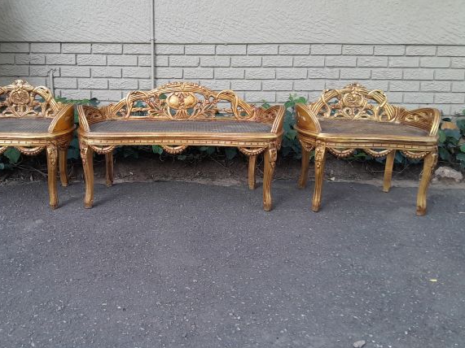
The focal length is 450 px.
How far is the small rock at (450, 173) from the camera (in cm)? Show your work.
Endpoints: (433, 173), (463, 177)
Physical size ≈ 30.0 cm
Apparent size = √((463 − 433)² + (177 − 173)²) = 30 px
Depth = focal length × physical size / apparent size = 450 × 30.0 / 30 = 450.0 cm
